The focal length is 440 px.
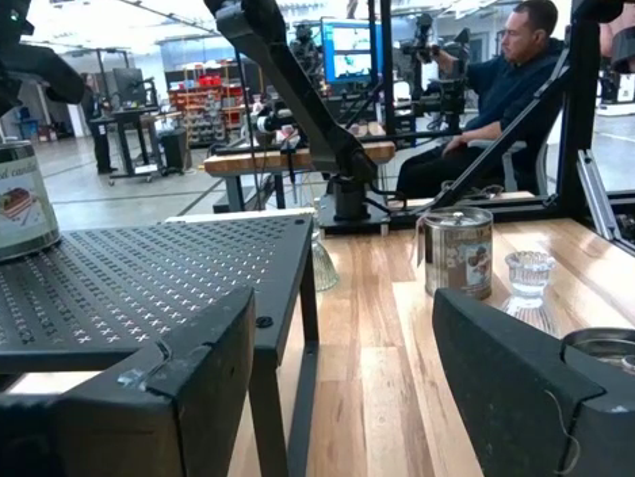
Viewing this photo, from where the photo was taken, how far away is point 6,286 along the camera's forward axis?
301 millimetres

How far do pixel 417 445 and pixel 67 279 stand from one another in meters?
0.273

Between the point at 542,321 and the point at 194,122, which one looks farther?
the point at 194,122

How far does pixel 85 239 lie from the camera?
40.5 cm

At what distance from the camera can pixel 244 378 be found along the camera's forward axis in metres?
0.088

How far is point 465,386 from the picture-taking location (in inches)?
3.58

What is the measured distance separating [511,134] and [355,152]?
0.255 meters

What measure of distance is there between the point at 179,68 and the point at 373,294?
166.77 inches

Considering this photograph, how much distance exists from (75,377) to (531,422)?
0.473 metres

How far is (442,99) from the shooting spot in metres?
2.186

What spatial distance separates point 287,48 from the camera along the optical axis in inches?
23.86

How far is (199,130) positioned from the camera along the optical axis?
433.3 cm

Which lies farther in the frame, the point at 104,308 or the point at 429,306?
the point at 429,306

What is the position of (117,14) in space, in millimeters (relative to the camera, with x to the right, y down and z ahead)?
(-1850, -2069, 3995)

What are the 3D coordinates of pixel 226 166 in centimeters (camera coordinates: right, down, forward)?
(-43.0, -34.3, 207.4)

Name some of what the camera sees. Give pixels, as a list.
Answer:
- person [511, 73]

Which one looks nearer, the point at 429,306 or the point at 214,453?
the point at 214,453

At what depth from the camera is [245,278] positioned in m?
0.277
